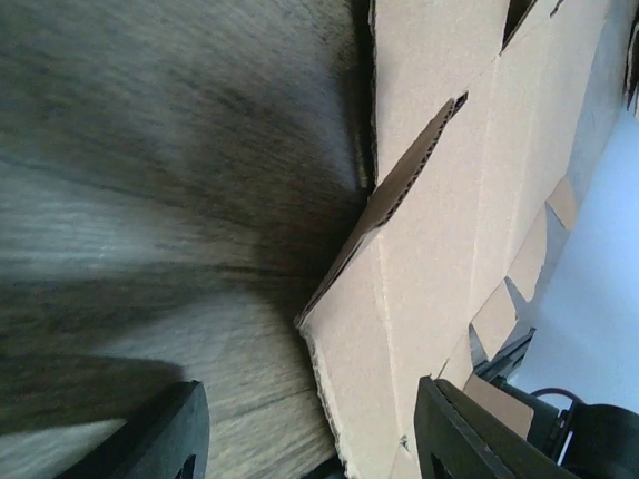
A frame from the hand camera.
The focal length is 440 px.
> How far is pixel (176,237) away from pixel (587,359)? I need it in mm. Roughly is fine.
734 mm
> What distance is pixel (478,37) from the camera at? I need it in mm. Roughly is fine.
152 mm
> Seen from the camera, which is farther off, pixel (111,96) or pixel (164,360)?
Pixel (164,360)
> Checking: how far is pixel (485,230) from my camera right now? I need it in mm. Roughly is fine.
250 mm
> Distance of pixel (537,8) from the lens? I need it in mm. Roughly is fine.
178 mm
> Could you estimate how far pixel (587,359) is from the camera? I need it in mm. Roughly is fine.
650 mm
